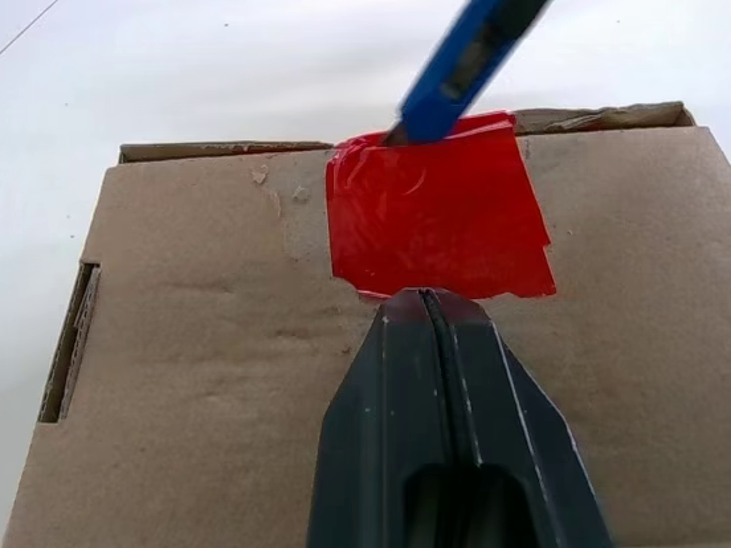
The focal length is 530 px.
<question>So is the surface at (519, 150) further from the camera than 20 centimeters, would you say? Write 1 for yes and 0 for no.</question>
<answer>0</answer>
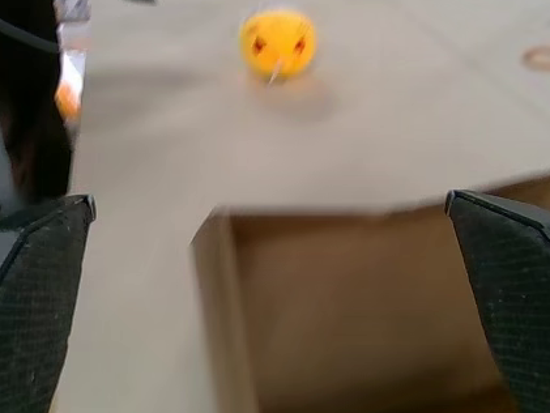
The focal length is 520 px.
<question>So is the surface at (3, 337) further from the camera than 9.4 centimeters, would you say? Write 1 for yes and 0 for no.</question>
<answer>0</answer>
